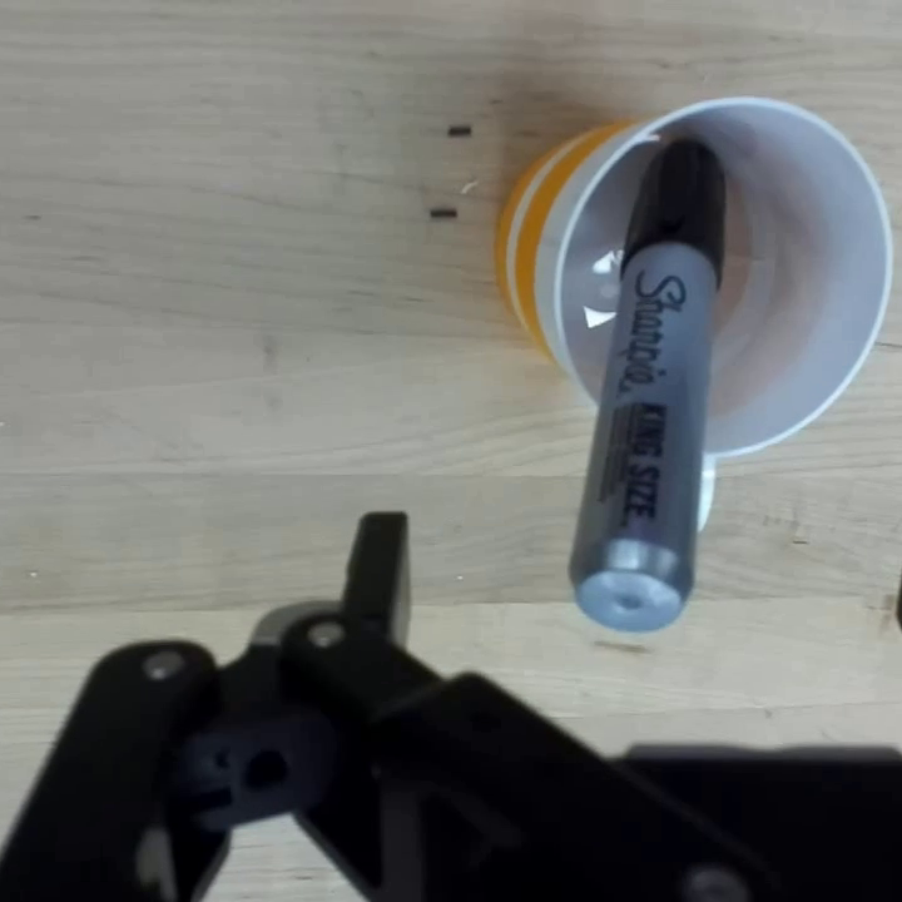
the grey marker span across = 19 mm
